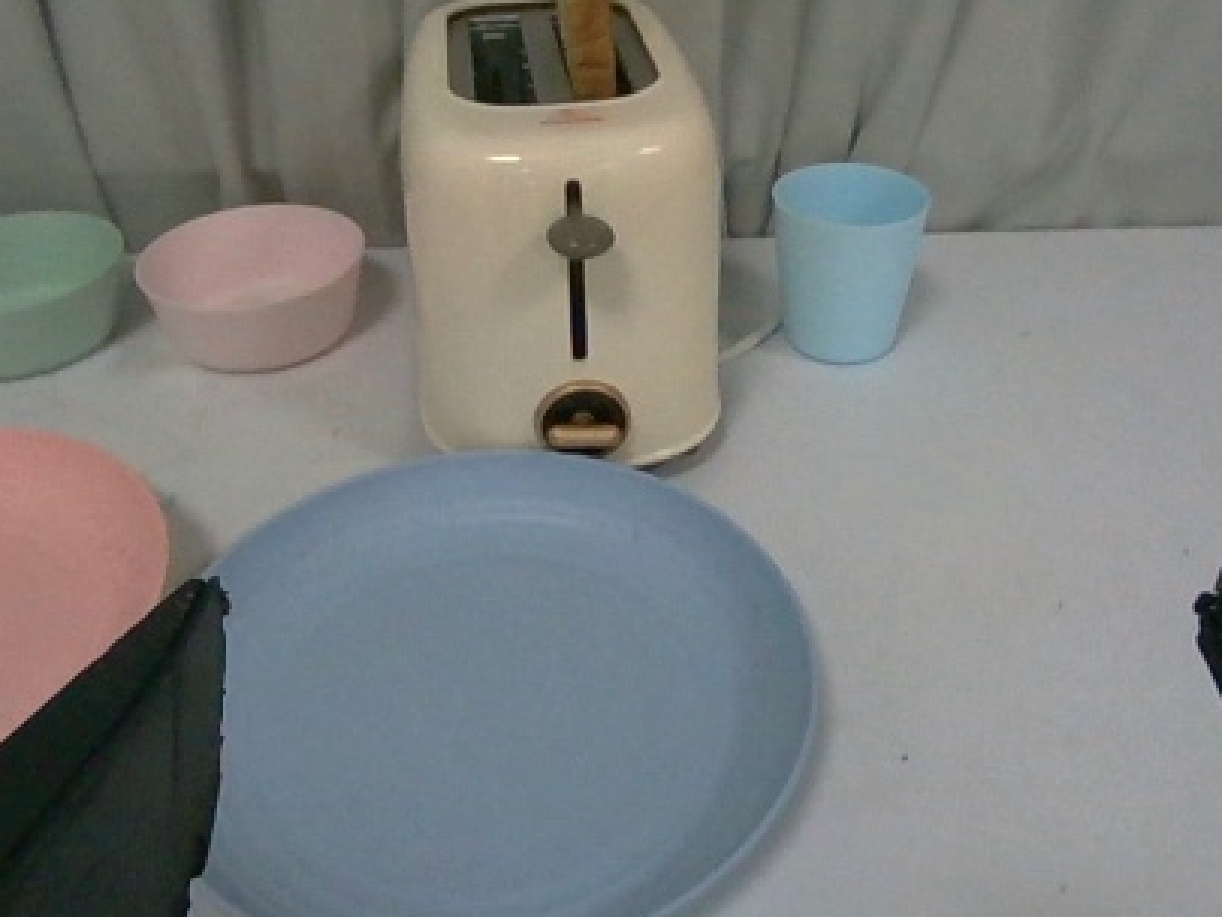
If you measured the light blue cup with a tape, what would you get along its longest side (millimeters)? A rough figure will do.
103 mm.
